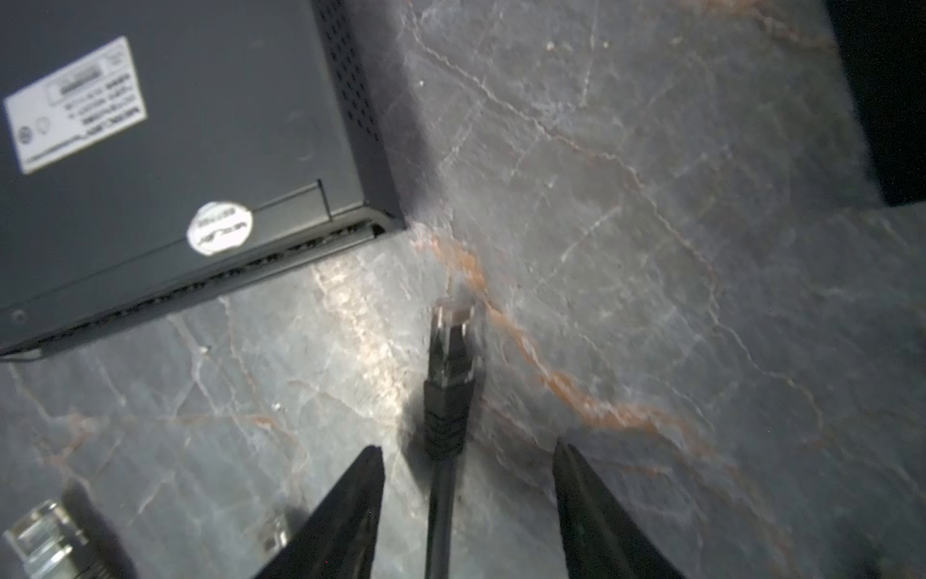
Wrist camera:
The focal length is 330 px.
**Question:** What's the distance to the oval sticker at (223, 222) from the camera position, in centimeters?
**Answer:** 8.6 cm

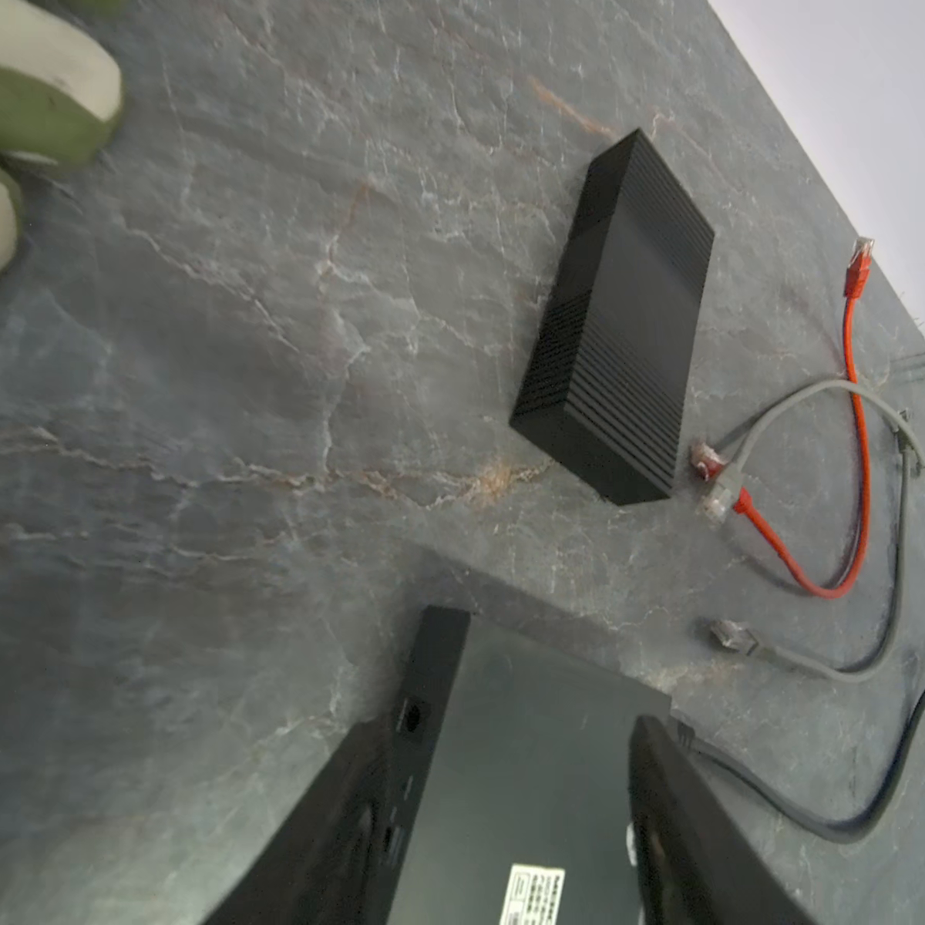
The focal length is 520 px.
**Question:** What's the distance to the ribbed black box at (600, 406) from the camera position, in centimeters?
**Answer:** 18.6 cm

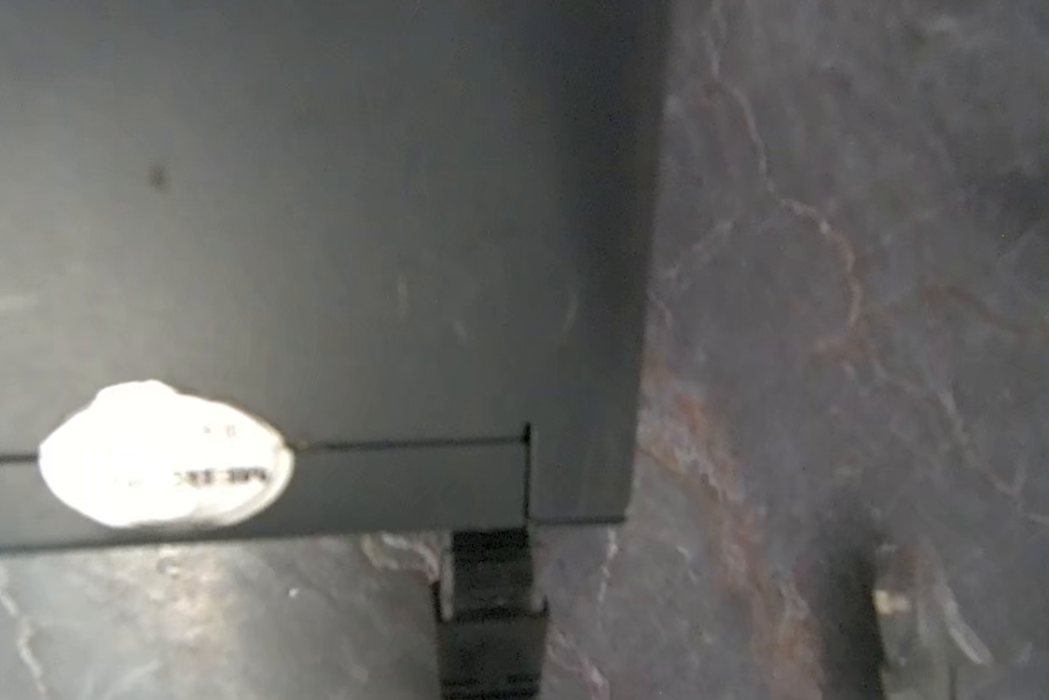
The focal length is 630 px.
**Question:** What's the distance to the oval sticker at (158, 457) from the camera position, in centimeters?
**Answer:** 5.5 cm

